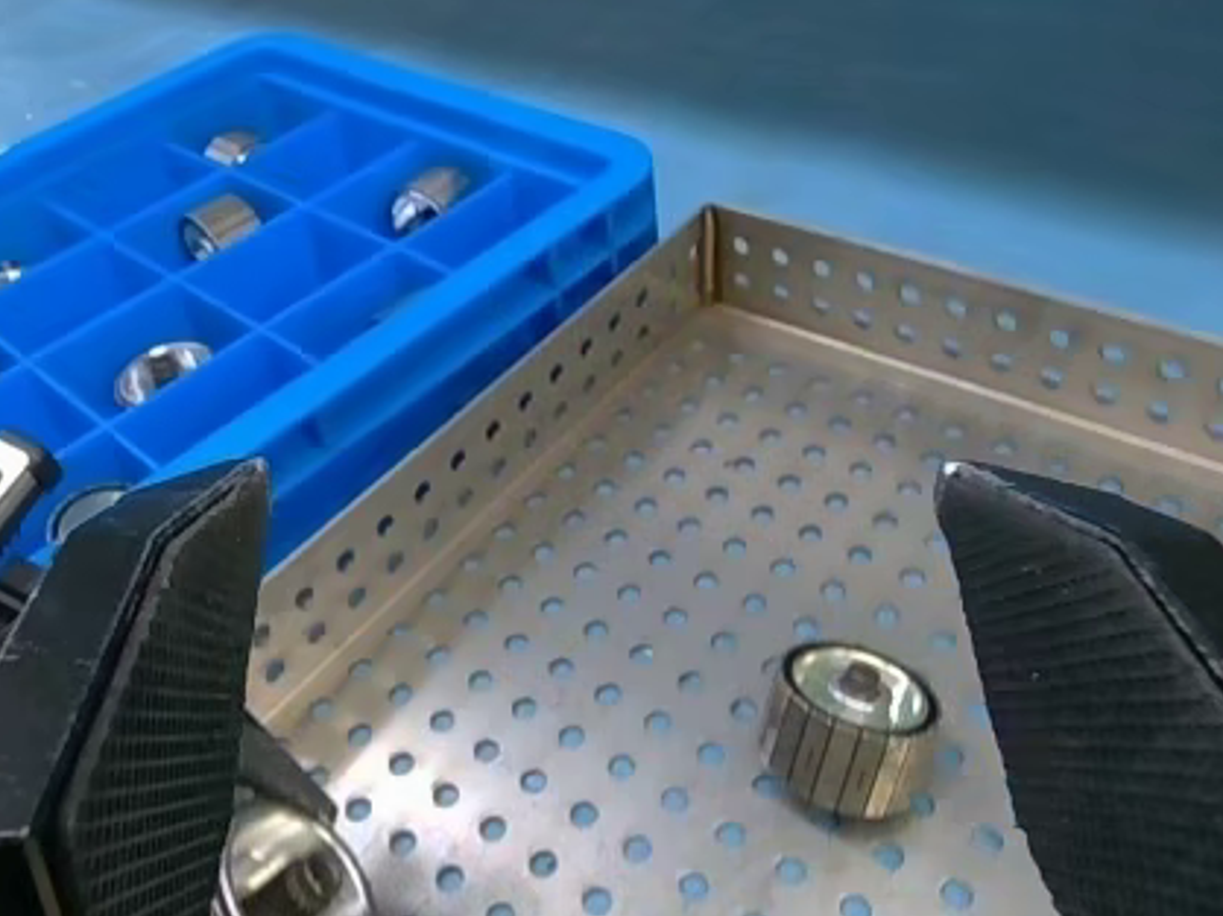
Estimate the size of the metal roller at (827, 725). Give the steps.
Physical span ≈ 3.4 cm
Endpoints: (768, 711), (933, 752)
Span in pixels = √((933 - 768)² + (752 - 711)²) = 170 px
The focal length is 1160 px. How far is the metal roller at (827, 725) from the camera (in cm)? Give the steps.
Distance from the camera = focal length × physical span / span in pixels = 1160 × 3.4 / 170 = 23.2 cm
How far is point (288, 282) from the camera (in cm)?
39.4
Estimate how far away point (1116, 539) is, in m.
0.079
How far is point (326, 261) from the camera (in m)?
0.397
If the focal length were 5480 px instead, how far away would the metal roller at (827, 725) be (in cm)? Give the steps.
Distance from the camera = focal length × physical span / span in pixels = 5480 × 3.4 / 170 = 109.6 cm
